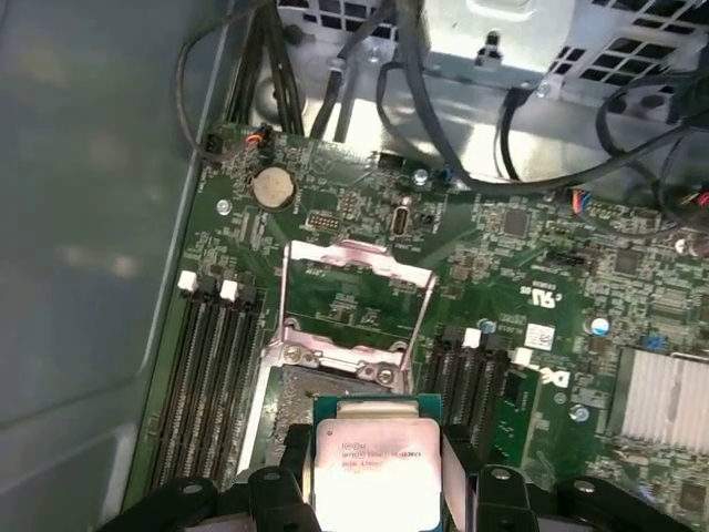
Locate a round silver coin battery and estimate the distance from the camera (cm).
<273, 186>, 21.8cm
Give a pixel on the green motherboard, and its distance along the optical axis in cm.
<499, 256>, 22.0cm
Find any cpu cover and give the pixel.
<356, 252>
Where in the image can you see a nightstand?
No nightstand in view.
